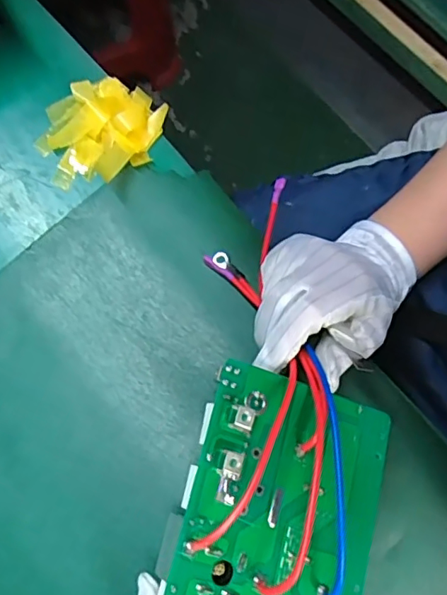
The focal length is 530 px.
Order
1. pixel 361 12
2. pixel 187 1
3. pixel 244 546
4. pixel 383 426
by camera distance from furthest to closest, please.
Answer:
pixel 187 1, pixel 361 12, pixel 383 426, pixel 244 546

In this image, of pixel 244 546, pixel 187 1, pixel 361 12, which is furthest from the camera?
pixel 187 1

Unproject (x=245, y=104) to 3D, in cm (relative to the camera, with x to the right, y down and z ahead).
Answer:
(4.9, -42.9, 119.9)

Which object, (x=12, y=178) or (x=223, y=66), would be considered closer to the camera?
(x=12, y=178)

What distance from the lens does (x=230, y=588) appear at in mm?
262

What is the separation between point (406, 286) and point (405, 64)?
86.1 centimetres

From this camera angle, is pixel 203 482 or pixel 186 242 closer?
pixel 203 482

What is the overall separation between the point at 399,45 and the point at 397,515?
102.1cm

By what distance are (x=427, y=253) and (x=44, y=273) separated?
27.5 cm

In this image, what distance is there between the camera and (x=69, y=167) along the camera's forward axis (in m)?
0.394

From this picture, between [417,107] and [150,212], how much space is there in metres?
1.044

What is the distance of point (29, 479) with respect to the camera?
34.4cm

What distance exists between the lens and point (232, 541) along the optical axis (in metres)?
0.265

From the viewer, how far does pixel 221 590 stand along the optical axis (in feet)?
0.852

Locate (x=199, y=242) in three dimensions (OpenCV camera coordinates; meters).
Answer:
(-0.018, -0.040, 0.385)

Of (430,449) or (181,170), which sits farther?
(181,170)

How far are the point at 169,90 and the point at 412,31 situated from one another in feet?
1.652

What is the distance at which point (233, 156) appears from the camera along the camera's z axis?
1.171 metres

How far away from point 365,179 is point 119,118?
259mm

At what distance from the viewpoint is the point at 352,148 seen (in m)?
1.221

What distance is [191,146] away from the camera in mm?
1155

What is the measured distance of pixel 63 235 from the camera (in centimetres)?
38.3

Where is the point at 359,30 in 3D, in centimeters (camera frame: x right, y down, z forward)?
(28.2, -55.5, 113.5)
